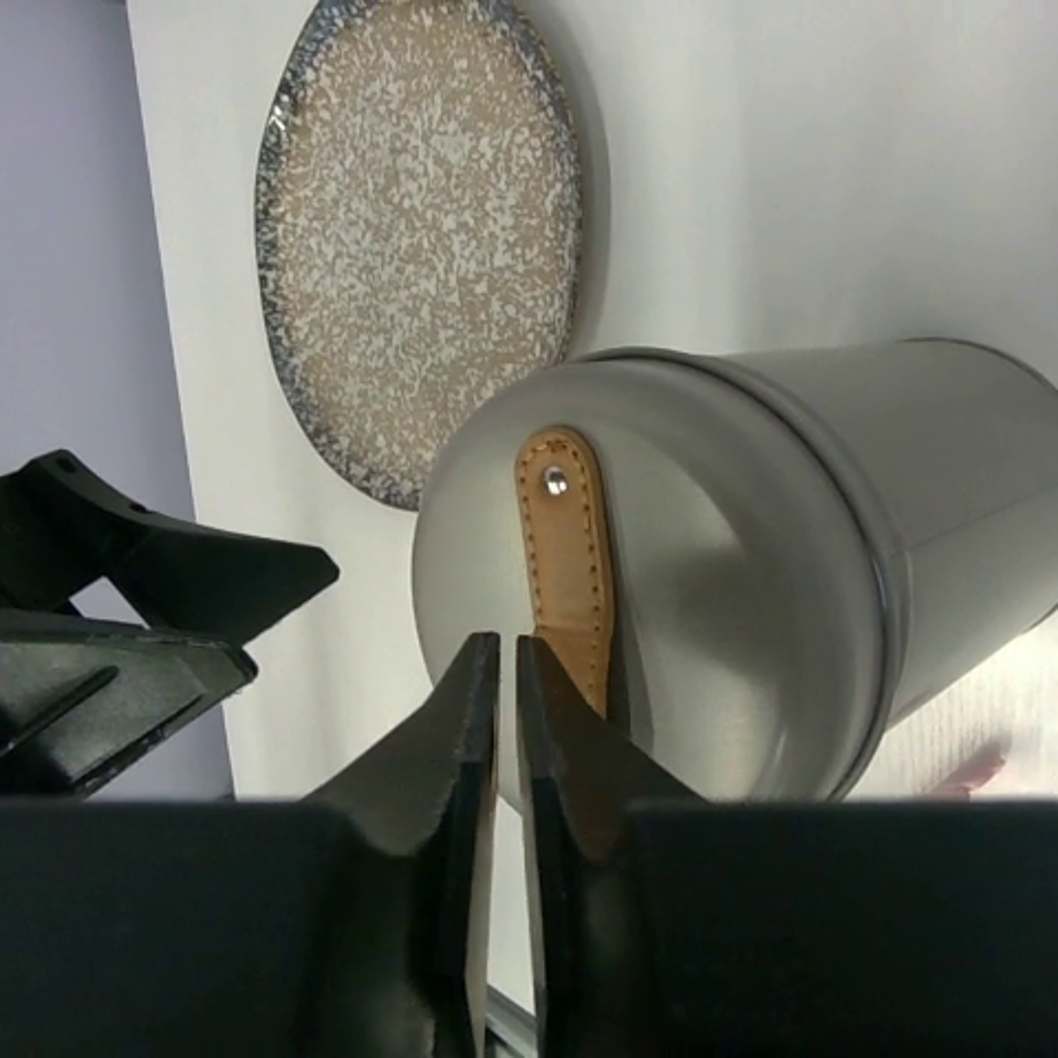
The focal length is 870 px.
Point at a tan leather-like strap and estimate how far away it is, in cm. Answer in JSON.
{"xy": [558, 472], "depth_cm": 15.8}
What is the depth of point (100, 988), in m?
0.030
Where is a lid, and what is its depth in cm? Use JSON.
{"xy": [750, 633], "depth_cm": 14.2}
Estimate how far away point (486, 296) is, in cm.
41.4
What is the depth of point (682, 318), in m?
0.344
